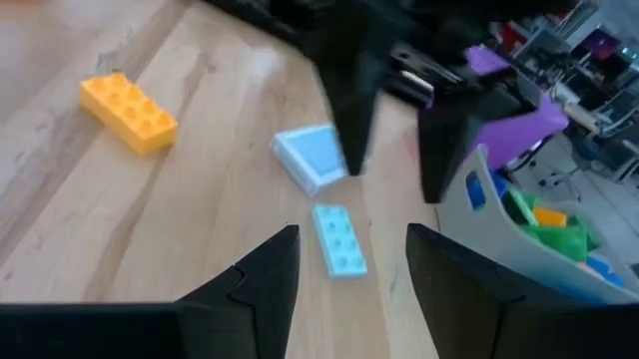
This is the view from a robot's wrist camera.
<question>I want the depth gap: how far behind the spot at pixel (427,304) is the spot at pixel (610,182) (metres)?</question>
<answer>Roughly 3.597 metres.</answer>
<question>How far is the spot at pixel (271,125) located from the spot at pixel (144,74) (metres)?</question>
<answer>Roughly 0.124 metres.</answer>
<question>Between the spot at pixel (144,74) and the spot at pixel (598,229), which is at greater depth?</question>
<answer>The spot at pixel (598,229).</answer>
<question>Give me the depth of the spot at pixel (207,20). In metres, please.</question>
<answer>Roughly 0.411 metres.</answer>
<question>Please report the distance between the lens and the spot at pixel (271,125). In metres, please.</question>
<answer>Roughly 0.337 metres.</answer>
<question>The spot at pixel (285,300) — depth (metres)?</question>
<answer>Roughly 0.081 metres.</answer>
